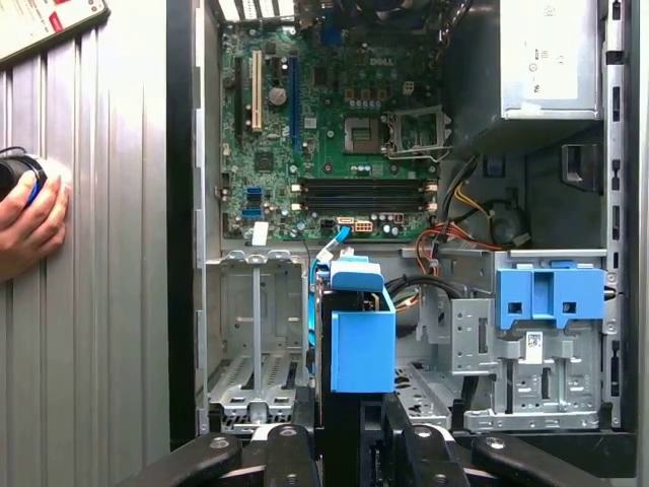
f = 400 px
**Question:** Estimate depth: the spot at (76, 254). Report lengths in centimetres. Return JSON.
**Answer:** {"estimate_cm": 47}

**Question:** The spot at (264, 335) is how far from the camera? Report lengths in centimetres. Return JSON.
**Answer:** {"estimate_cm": 47}

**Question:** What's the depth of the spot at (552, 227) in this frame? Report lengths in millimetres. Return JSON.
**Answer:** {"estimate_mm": 399}

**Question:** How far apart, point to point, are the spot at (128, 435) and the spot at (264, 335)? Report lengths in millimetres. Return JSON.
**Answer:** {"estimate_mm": 203}

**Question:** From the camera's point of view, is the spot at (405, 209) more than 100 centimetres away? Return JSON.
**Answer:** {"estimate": false}

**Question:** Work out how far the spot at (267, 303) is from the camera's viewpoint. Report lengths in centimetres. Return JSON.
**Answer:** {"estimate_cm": 47}

